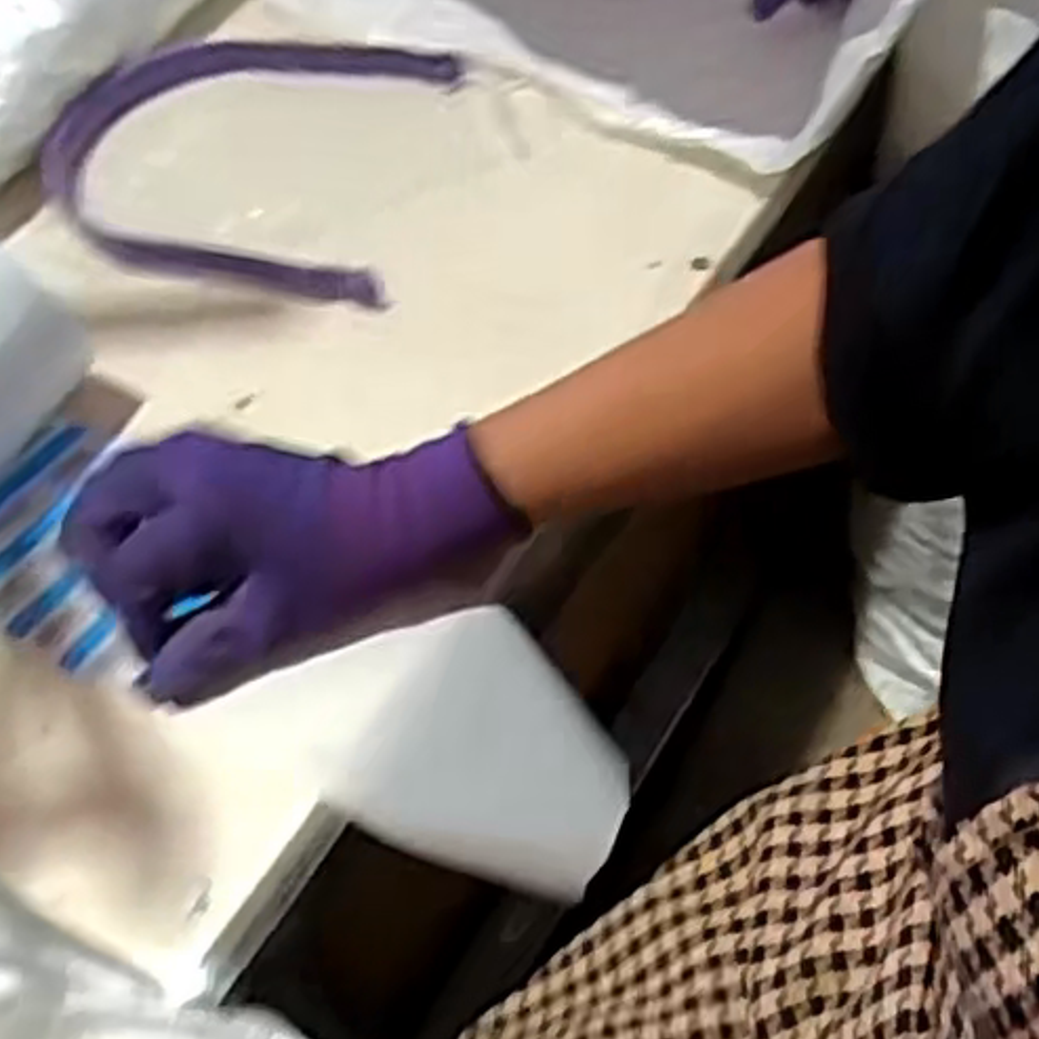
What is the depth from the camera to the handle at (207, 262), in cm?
69.3
